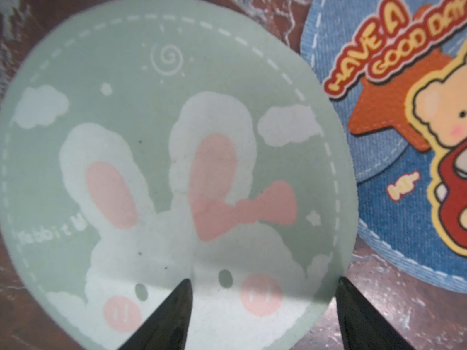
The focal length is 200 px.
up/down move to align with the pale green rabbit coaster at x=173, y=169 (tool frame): up by 0.049 m
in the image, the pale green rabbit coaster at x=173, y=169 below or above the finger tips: above
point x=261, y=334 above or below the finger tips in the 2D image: below
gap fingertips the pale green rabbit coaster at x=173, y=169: 0.068 m
